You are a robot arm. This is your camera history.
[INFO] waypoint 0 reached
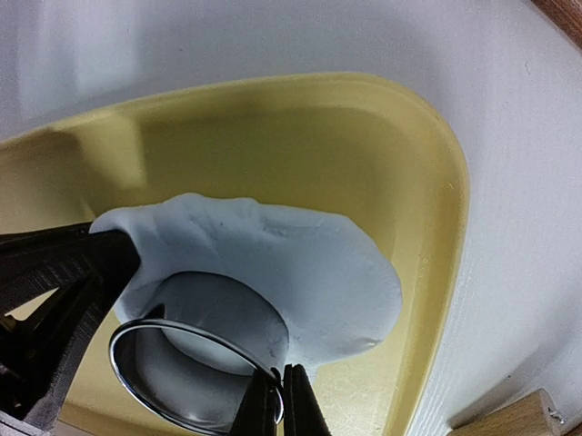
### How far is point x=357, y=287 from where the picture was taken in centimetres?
Estimated at 8.5 cm.

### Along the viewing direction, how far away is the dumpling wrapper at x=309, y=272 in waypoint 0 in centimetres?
I'd say 8.6 cm.

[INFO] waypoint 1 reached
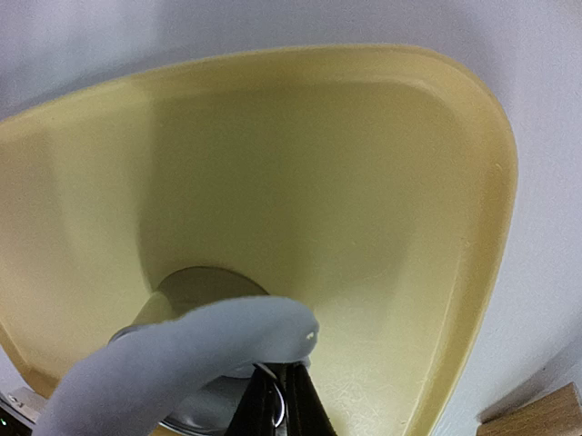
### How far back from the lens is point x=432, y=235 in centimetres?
Around 9.0 cm.

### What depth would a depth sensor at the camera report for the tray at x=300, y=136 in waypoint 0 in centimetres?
Maybe 8.6 cm.

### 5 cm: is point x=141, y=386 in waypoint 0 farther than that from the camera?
Yes.

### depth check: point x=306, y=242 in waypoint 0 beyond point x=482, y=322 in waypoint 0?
No.

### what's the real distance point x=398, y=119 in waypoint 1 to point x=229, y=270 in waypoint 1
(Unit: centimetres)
It comes to 7.4 cm.

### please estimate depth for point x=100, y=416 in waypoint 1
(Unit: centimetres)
Estimated at 7.4 cm.

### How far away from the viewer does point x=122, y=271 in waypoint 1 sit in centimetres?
It's 11.7 cm away.

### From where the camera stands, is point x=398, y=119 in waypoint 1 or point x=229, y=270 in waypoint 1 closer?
Should be point x=398, y=119 in waypoint 1.

